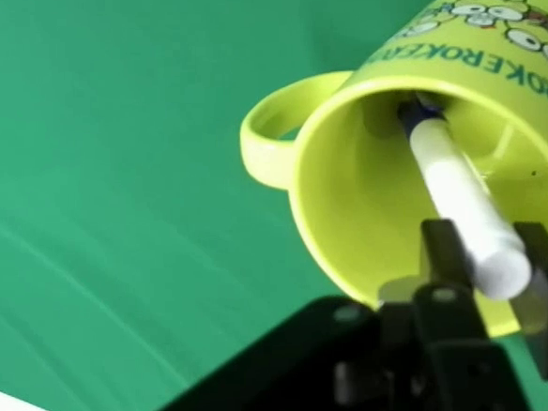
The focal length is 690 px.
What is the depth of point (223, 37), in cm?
30.4
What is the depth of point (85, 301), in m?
0.455
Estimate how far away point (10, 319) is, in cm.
50.9
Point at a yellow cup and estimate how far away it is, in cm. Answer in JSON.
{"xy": [511, 58], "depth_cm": 18.6}
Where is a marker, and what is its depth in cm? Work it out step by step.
Position in the image: (461, 192)
Edges: (439, 213), (486, 189)
Size in pixels = √((486 - 439)² + (213 - 189)²) = 53 px
Real size ≈ 1.4 cm
Depth = focal length × real size / size in pixels = 690 × 1.4 / 53 = 18.2 cm
